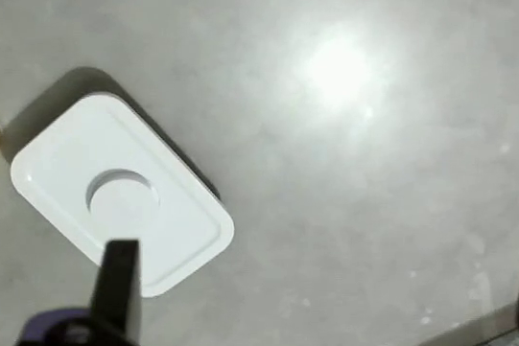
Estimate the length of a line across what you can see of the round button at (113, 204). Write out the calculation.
True size: about 5.2 cm
Endpoints: (87, 204), (158, 204)
Apparent size = 158 - 87 = 71 px
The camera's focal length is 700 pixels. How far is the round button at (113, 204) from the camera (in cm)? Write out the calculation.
Distance = focal length * true size / apparent size = 700 * 5.2 / 71 = 51.3 cm
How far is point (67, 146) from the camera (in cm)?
49.9
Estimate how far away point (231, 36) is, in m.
0.502
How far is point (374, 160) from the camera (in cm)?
55.1
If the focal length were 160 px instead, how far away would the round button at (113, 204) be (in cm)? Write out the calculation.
Distance = focal length * true size / apparent size = 160 * 5.2 / 71 = 11.7 cm
